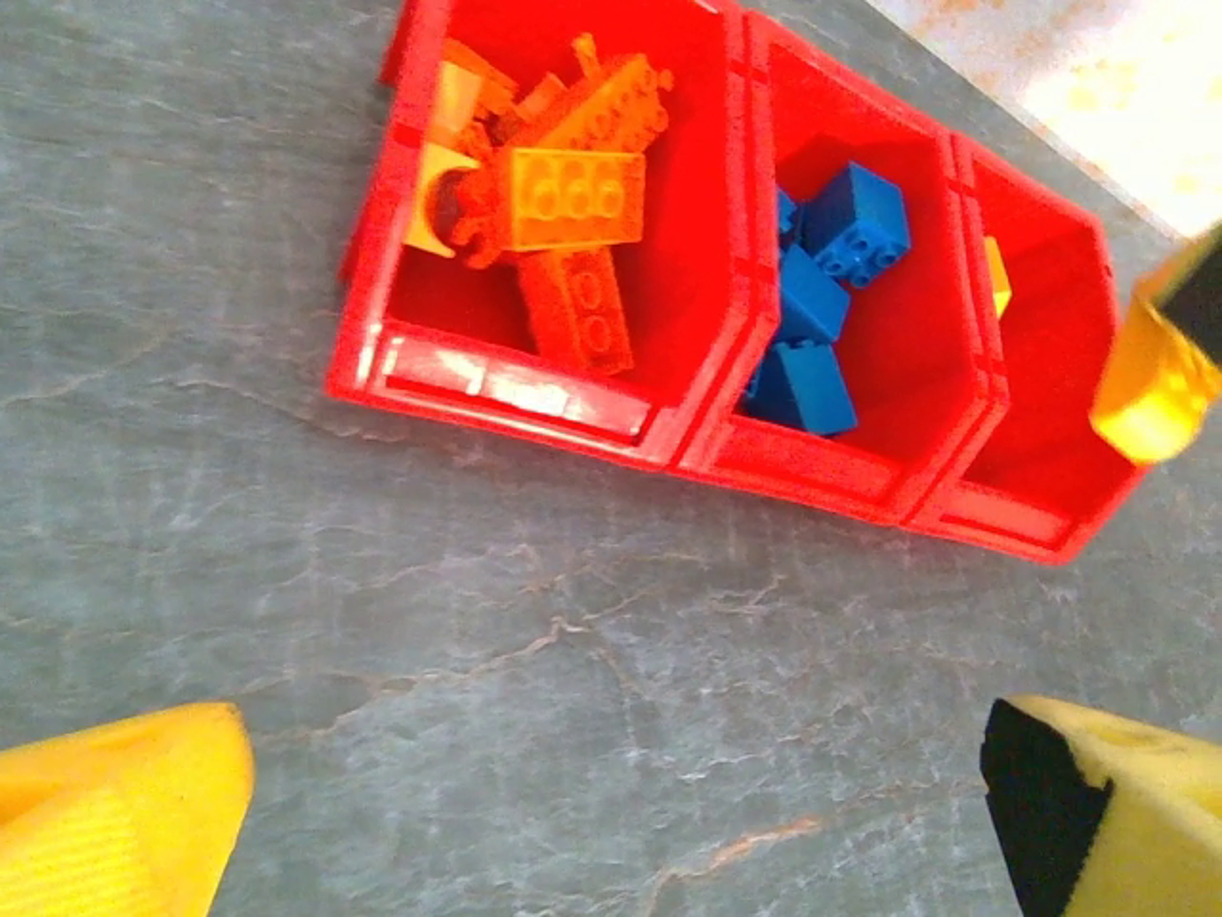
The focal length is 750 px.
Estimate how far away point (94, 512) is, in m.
0.21
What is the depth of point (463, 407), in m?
0.24
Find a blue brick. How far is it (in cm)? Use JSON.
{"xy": [854, 228], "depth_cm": 32.2}
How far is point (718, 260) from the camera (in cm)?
25.3
